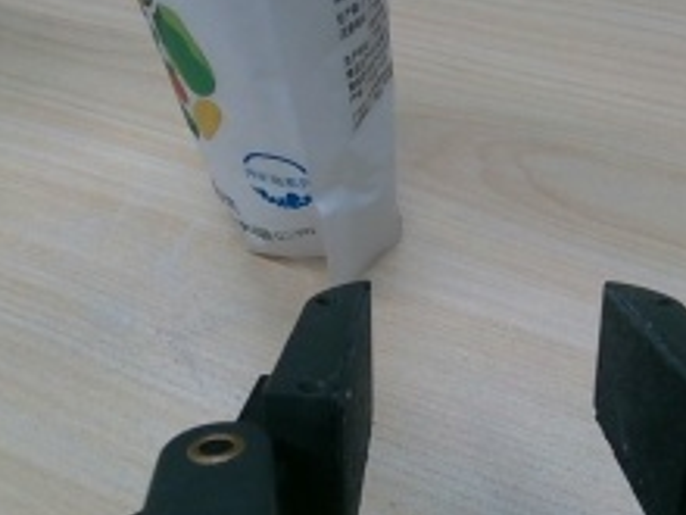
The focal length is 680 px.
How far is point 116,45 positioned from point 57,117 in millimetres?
49

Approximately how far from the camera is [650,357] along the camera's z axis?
77 mm

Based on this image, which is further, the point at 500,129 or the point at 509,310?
the point at 500,129

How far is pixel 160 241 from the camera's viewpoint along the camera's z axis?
21.1 cm

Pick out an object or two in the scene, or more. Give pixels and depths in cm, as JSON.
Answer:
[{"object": "pouch", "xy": [269, 76], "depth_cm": 14.0}]

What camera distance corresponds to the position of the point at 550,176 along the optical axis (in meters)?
0.217

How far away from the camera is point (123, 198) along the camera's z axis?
0.741 feet

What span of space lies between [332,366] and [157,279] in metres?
0.133

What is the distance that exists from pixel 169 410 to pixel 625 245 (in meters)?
0.135

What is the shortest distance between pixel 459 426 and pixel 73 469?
0.297 ft

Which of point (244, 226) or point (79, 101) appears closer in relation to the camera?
point (244, 226)

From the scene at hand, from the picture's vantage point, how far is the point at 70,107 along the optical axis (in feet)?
0.862

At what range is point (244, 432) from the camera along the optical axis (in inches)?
2.85

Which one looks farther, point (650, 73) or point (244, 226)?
point (650, 73)

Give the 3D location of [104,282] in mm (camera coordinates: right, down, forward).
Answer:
(-67, 7, 202)

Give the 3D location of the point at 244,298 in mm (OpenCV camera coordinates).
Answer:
(-27, 11, 193)

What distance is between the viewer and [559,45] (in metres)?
0.271

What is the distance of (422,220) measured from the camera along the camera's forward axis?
0.684ft
